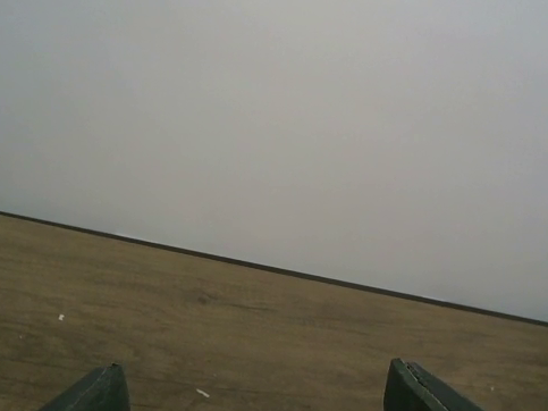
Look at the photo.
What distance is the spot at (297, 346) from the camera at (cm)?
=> 57.8 cm
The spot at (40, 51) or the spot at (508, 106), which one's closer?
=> The spot at (40, 51)
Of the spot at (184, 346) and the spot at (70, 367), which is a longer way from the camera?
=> The spot at (184, 346)
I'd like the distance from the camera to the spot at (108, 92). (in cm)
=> 56.0 cm
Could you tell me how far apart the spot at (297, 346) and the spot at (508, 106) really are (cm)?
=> 44.0 cm
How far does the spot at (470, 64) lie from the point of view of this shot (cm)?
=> 59.6 cm
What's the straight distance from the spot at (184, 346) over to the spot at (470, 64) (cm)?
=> 51.0 cm
